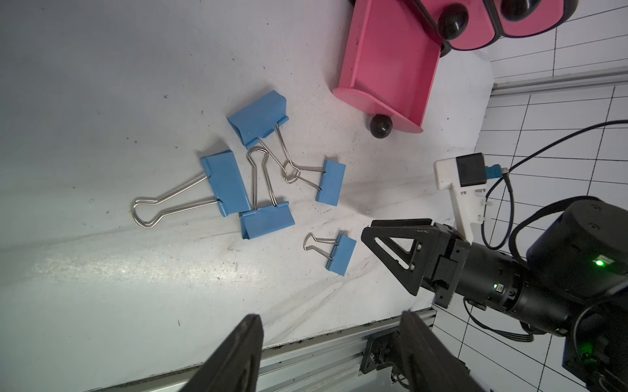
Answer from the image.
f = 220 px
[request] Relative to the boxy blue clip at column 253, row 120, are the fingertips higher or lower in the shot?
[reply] Lower
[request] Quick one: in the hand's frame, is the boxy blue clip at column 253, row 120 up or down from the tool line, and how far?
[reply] 5.7 centimetres up
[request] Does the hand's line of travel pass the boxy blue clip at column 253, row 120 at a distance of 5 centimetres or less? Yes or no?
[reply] No
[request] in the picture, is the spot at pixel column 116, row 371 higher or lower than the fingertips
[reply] Lower
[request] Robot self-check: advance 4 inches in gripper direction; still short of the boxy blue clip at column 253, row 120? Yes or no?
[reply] Yes
